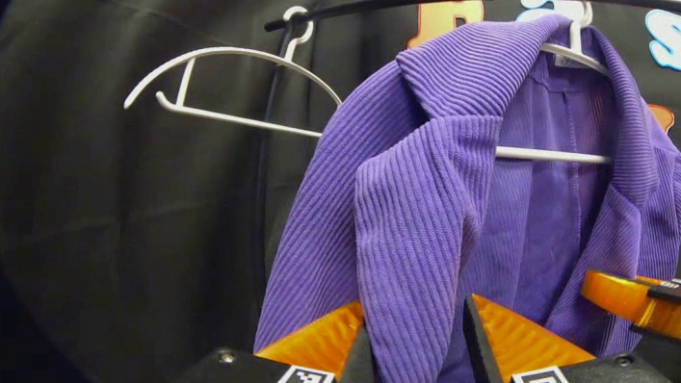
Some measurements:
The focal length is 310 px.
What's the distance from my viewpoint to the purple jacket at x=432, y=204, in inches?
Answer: 4.5
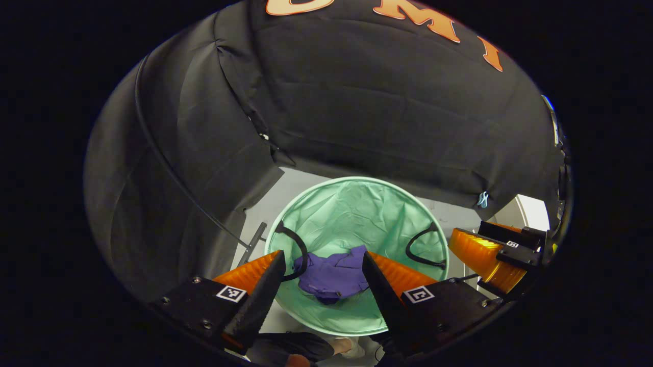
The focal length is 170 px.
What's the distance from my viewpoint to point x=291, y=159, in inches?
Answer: 19.2
